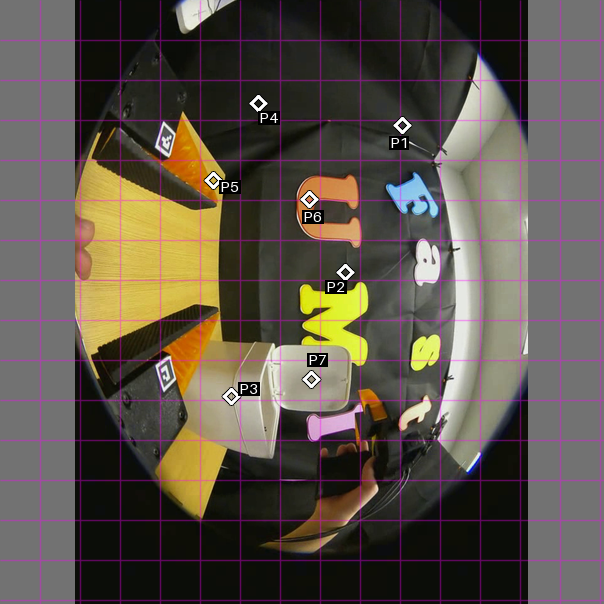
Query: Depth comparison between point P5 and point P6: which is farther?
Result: point P6
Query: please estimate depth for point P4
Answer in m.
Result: 0.451
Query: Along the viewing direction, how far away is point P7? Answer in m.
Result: 0.456
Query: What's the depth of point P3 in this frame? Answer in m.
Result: 0.257
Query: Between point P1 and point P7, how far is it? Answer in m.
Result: 1.073
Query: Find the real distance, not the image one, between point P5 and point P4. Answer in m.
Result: 0.371
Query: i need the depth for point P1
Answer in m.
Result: 0.525
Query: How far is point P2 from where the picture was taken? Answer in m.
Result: 0.748
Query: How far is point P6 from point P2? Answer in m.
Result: 0.324
